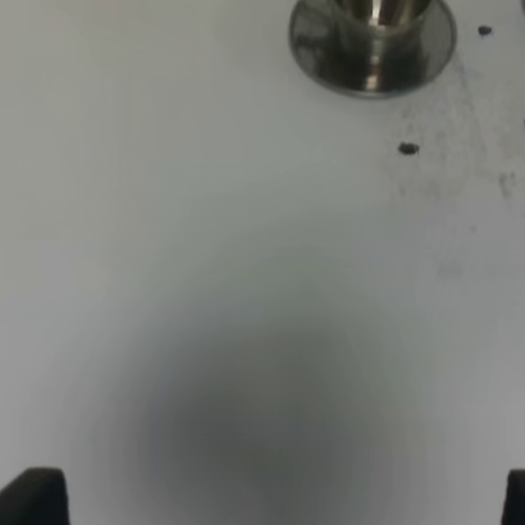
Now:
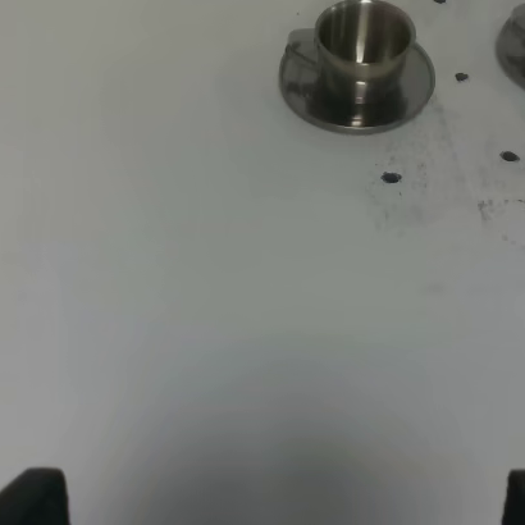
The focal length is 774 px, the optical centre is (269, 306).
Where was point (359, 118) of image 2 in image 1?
[374, 80]
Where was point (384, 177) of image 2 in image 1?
[401, 147]
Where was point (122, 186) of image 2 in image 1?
[125, 158]
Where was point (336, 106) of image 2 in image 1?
[349, 64]
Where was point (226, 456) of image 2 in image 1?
[239, 453]
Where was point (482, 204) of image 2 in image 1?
[503, 177]
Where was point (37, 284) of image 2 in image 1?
[41, 269]
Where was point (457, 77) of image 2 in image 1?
[480, 31]
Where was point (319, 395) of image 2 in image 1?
[333, 388]
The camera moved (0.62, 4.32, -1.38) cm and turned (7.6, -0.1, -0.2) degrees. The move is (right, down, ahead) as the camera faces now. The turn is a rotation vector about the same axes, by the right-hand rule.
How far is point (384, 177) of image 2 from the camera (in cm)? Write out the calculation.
In image 1: (401, 147)
Lens distortion: small
Without the rotation = (401, 147) rotated by (-7.6, 0.1, 0.2) degrees = (400, 252)
Disparity in y = 252 - 177 = 75 px
Pixels from centre = 252 - 306 = -54 px
Depth = (focal length · move down - pixels from centre · move ahead) / disparity = (774 · 4.32 - (-54) · (-1.38)) / 75 = (3343.68 - 74.52) / 75 = 3269.16 / 75 = 43.6 cm
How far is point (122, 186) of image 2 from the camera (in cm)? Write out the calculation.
In image 1: (125, 158)
Lens distortion: small
Without the rotation = (125, 158) rotated by (-7.6, 0.1, 0.2) degrees = (129, 262)
Disparity in y = 262 - 186 = 76 px
Pixels from centre = 262 - 306 = -44 px
Depth = (focal length · move down - pixels from centre · move ahead) / disparity = (774 · 4.32 - (-44) · (-1.38)) / 76 = (3343.68 - 60.72) / 76 = 3282.96 / 76 = 43.2 cm
